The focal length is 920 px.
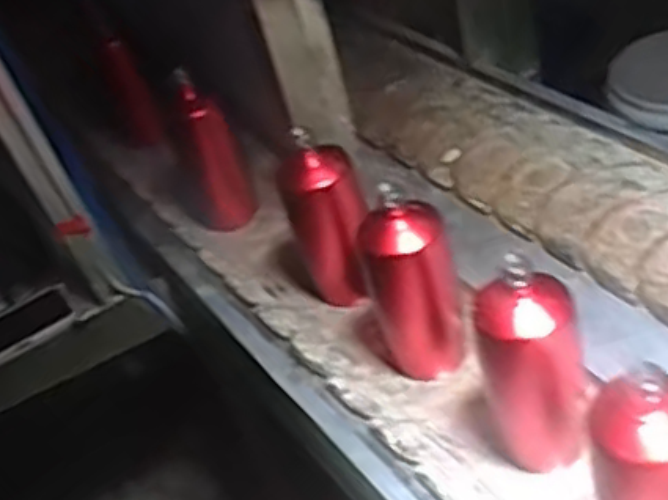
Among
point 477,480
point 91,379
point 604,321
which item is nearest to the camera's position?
point 477,480

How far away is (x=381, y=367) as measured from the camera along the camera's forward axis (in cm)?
96.6

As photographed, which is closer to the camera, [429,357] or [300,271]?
[429,357]

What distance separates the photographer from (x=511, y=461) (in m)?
0.805

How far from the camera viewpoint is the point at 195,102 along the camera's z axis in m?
1.095

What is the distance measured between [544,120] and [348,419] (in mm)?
505

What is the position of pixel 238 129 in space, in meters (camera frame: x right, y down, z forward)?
(-0.124, -0.156, 1.203)

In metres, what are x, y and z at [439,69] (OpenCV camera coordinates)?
(0.157, -0.268, 1.368)

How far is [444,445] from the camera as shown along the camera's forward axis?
848 mm

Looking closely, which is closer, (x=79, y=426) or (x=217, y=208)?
(x=217, y=208)

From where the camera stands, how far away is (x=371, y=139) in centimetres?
124.2

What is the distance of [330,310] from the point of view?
1022mm

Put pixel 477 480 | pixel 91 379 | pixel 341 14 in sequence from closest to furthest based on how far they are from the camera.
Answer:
pixel 477 480 → pixel 341 14 → pixel 91 379

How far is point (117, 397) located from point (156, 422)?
136mm

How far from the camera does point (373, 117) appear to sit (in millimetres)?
1296

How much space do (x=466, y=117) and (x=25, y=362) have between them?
2.148ft

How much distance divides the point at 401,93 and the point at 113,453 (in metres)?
0.979

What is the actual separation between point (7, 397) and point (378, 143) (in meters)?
0.573

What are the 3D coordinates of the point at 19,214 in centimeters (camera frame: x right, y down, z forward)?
(-52.9, -5.9, 157.4)

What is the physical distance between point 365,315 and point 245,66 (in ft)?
1.225

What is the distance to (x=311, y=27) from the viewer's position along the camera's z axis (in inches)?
45.08

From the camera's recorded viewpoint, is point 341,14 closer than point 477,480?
No

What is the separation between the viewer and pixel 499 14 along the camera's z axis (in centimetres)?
139.2
